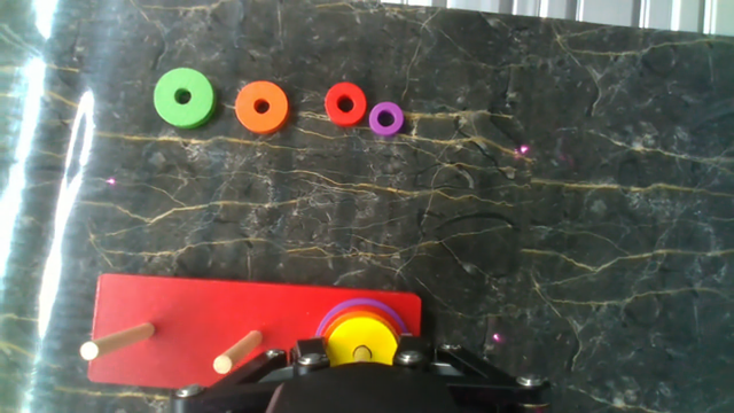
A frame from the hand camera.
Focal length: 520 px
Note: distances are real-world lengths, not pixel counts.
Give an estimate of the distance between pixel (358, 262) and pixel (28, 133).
8.1 in
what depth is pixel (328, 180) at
11.9 in
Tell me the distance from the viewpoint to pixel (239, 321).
11.2 in
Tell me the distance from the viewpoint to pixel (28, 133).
11.9 in
